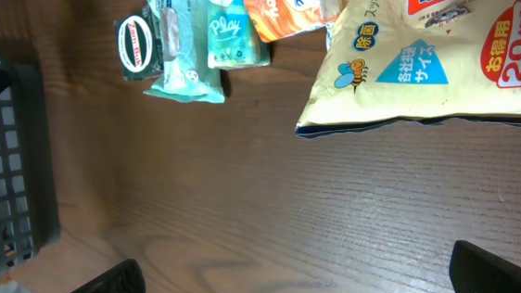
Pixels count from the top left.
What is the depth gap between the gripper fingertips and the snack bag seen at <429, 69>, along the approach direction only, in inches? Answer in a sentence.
The fingertips would come level with the snack bag seen at <429, 69> after a forward move of 3.0 inches.

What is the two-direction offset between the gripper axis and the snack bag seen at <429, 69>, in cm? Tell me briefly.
It's 6.7 centimeters to the right and 5.4 centimeters up.

